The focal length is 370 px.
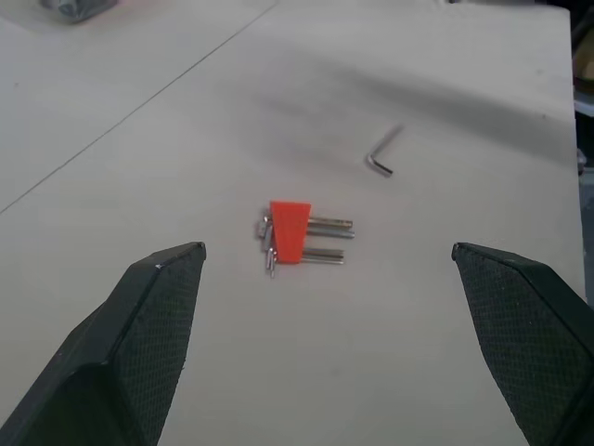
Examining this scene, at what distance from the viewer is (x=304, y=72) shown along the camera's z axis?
378mm

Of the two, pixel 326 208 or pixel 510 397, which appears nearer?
pixel 510 397

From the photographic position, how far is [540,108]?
0.399 m

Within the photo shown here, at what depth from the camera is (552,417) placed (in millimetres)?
64

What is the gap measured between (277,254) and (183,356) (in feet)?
0.505

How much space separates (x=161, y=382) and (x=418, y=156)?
0.292 m

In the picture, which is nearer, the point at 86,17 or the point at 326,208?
the point at 326,208

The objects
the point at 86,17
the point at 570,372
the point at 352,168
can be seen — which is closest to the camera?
the point at 570,372

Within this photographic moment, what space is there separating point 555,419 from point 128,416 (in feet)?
0.240

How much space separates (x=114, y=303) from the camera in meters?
0.066

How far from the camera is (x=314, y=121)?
0.328m

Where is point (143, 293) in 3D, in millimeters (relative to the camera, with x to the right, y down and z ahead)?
(-28, 12, 68)

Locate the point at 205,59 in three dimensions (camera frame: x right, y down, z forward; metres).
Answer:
(-0.093, -0.169, 0.371)

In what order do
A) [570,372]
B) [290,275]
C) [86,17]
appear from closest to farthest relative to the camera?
[570,372]
[290,275]
[86,17]

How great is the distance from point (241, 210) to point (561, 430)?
21.7 cm

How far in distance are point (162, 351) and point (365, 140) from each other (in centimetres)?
28.0

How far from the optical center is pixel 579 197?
315 mm

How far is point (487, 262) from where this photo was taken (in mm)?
87

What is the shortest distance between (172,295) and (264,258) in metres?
0.159

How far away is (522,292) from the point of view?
0.073 meters

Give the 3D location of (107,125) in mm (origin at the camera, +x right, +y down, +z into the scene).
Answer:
(-154, -81, 296)

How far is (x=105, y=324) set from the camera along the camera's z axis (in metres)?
0.062

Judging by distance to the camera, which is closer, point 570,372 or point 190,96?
point 570,372
